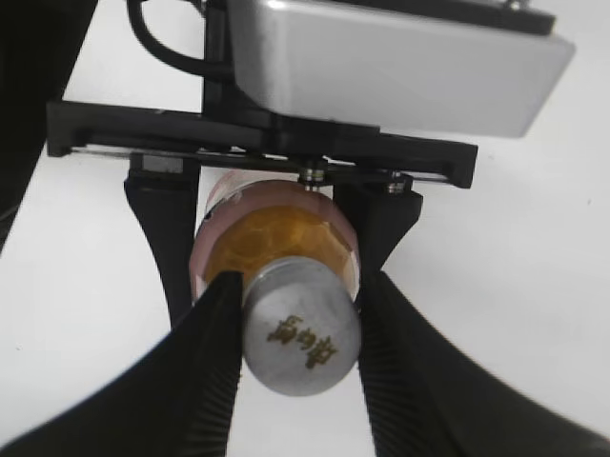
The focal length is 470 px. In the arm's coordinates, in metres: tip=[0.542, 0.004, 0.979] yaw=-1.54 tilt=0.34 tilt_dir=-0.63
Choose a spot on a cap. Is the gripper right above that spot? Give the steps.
Cap: at (300, 330)
Going straight down, the gripper lands at: (302, 309)
Offset right in the image ≈ -0.003 m
Offset up in the image ≈ -0.001 m
Image right, in the arm's axes = (cos(yaw), sin(yaw)) = (cos(-1.54), sin(-1.54)) = (0.031, -1.000)
Image up, in the arm's axes = (-sin(yaw), cos(yaw)) = (1.000, 0.031)
Move = offset right × image right + offset up × image up = -0.003 × (0.031, -1.000) + (-0.001) × (1.000, 0.031) = (-0.001, 0.003) m
Goal = tip + move = (0.542, 0.004) + (-0.001, 0.003) = (0.541, 0.007) m
Distance to move = √((-0.001)² + 0.003²) = 0.003 m
Lined up (within 0.02 m)? 0.003 < 0.02, so yes
